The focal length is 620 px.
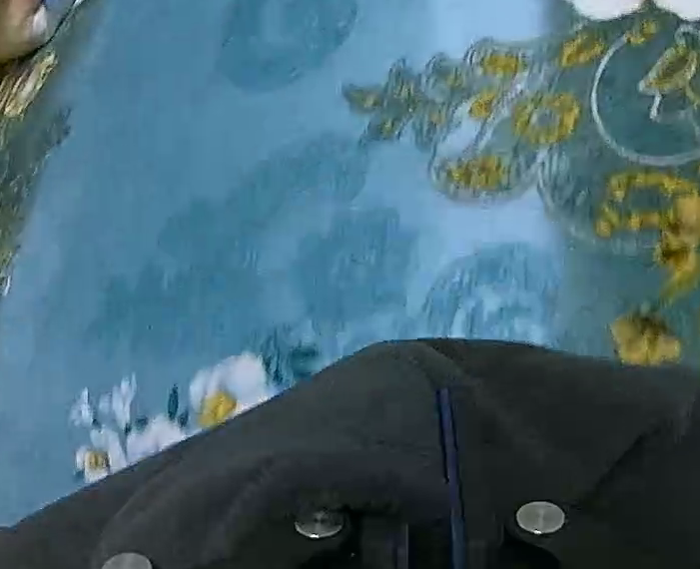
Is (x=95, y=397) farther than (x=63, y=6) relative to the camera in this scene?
No

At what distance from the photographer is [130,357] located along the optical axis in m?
0.43

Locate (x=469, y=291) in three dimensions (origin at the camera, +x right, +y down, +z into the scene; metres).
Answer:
(0.060, 0.004, 0.305)

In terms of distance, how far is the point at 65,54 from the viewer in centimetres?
72.1

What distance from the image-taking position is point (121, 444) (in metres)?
0.40

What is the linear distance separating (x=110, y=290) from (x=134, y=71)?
255mm

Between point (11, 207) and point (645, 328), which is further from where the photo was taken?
point (11, 207)

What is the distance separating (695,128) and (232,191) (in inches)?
11.99

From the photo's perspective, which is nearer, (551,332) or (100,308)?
(551,332)

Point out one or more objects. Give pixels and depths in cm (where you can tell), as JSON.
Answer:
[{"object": "cloth", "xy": [317, 455]}, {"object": "bed", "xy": [317, 55], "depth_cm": 43.5}]

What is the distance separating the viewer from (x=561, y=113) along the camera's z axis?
1.020ft

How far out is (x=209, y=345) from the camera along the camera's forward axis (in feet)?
1.28

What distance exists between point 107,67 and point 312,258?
0.43m

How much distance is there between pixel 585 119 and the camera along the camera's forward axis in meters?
0.30

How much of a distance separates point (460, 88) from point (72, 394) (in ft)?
1.22

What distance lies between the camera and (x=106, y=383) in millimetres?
433

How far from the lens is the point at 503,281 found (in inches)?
11.71

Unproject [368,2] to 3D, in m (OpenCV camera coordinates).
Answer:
(0.011, -0.211, 0.428)
